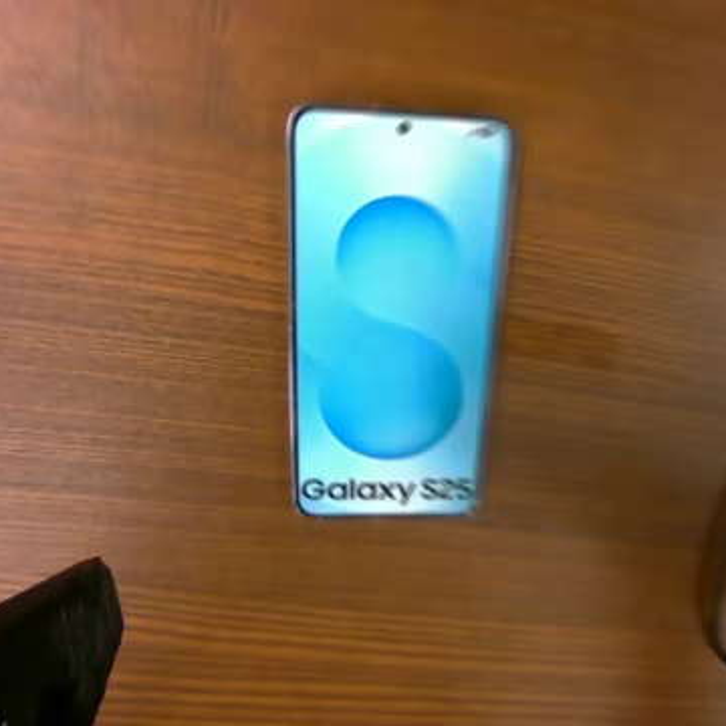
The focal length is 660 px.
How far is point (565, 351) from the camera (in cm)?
24.3
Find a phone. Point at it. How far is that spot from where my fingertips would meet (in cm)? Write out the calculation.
Where the fingertips would meet: pixel (438, 596), depth ≈ 9.5 cm
Phone: pixel (400, 174), depth ≈ 20.2 cm
Ahead = object depth - fingertip depth = 20.2 - 9.5 = 10.7 cm
Right of the fingertips ≈ -1.3 cm
Down from the fingertips ≈ -9.3 cm
Total distance = √(ahead² + right² + down²) = √(10.7² + (-1.3)² + (-9.3)²) = 14.2 cm
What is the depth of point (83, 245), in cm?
20.7
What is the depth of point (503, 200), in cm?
21.0
